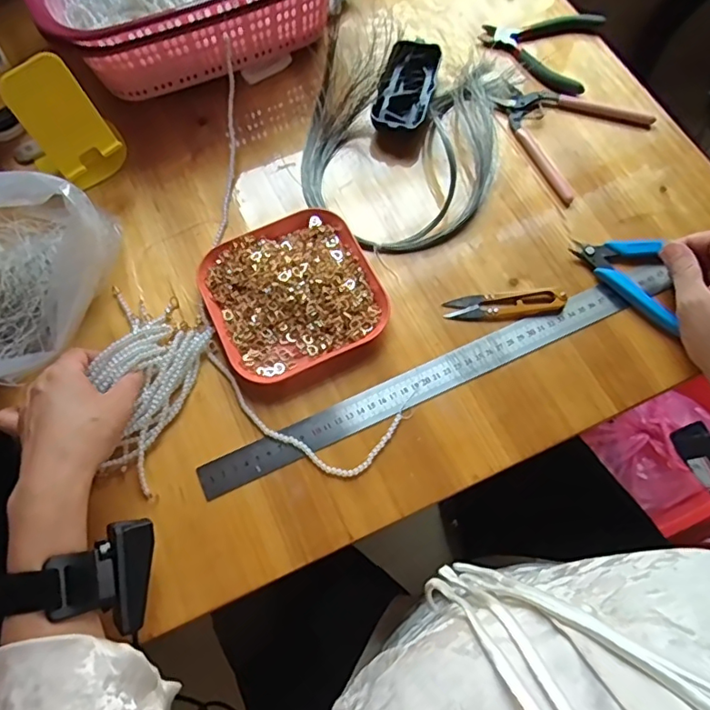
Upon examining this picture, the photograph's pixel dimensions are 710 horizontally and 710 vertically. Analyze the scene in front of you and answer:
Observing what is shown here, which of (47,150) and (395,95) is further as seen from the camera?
(395,95)

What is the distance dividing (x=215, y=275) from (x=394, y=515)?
255mm

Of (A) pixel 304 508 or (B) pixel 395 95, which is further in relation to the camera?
(B) pixel 395 95

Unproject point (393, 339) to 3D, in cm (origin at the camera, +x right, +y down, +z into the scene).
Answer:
(3.2, -1.3, 47.7)

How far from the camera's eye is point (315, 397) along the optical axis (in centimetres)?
46.1

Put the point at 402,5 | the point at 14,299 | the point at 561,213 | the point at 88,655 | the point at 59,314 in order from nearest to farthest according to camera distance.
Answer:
the point at 88,655
the point at 59,314
the point at 14,299
the point at 561,213
the point at 402,5

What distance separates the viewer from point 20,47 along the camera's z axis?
0.630 m

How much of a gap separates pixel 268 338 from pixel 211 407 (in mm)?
75

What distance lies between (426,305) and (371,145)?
19.3cm

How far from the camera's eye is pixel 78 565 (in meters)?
0.325

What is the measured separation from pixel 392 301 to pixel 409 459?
14.1 centimetres

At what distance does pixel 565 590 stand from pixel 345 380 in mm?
242

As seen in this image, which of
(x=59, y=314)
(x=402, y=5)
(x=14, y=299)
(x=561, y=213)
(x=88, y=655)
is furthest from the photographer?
(x=402, y=5)

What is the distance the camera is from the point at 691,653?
216mm

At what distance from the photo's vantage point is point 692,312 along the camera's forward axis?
0.433 m

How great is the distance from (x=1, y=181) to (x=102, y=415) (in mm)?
199

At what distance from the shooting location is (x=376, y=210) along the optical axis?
52.4 centimetres

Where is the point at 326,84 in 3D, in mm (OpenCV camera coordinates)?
(-28, -266, 549)

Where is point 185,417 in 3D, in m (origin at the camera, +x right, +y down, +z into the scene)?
(-0.142, 0.052, 0.452)

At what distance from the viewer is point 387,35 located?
1.739ft

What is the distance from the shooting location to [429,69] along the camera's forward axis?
1.879 ft

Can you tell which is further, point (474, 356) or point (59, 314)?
point (474, 356)

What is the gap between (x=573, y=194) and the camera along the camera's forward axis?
20.71 inches
